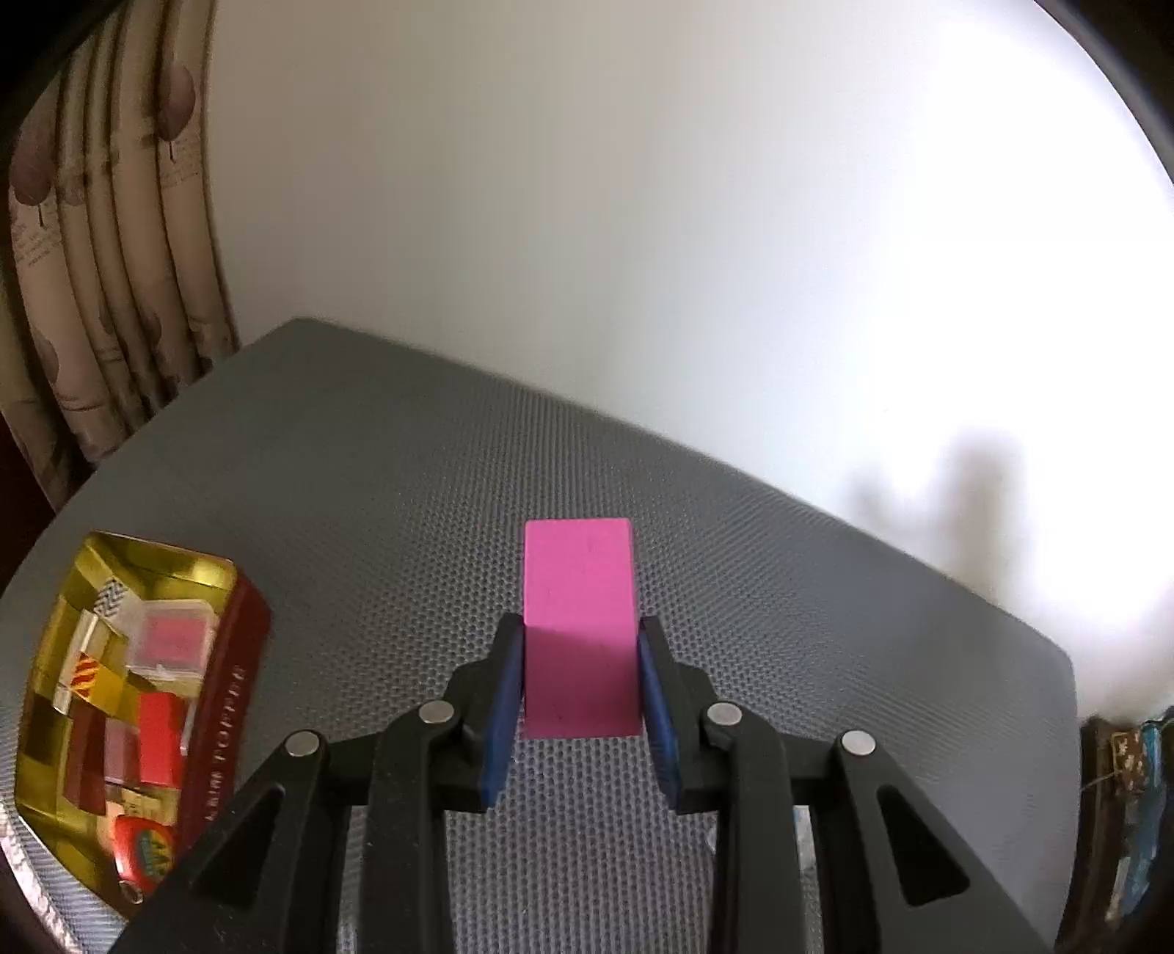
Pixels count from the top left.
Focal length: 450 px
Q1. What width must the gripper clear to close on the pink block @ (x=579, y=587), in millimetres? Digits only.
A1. 28

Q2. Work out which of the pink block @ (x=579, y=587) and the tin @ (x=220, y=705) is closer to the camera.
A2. pink block

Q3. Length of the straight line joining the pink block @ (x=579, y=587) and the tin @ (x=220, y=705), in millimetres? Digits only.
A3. 212

